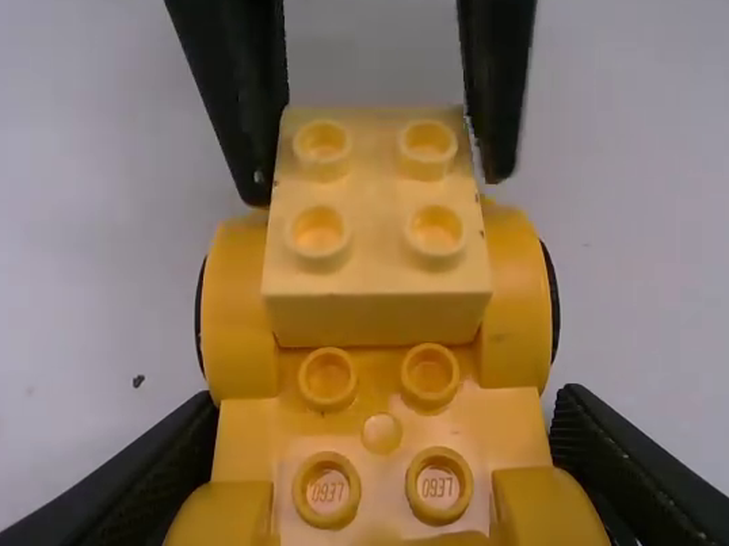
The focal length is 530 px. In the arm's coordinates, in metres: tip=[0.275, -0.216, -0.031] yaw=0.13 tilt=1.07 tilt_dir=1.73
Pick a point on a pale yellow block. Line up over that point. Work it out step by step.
Pale yellow block: at (347, 281)
Spot straight below the gripper: (391, 418)
Error right in the picture ≈ -0.004 m
Error up in the picture ≈ 0.010 m
Picture right, in the arm's axes = (cos(yaw), sin(yaw)) = (cos(0.13), sin(0.13)) = (0.992, 0.130)
Picture up, in the arm's axes = (-sin(yaw), cos(yaw)) = (-0.130, 0.992)
Move = error right × picture right + error up × picture up = -0.004 × (0.992, 0.130) + 0.010 × (-0.130, 0.992) = (-0.005, 0.009) m
Target = tip + move = (0.275, -0.216) + (-0.005, 0.009) = (0.270, -0.207) m
Length of the move = √((-0.005)² + 0.009²) = 0.010 m
Lined up already (within 0.02 m)? 0.010 < 0.02, so yes
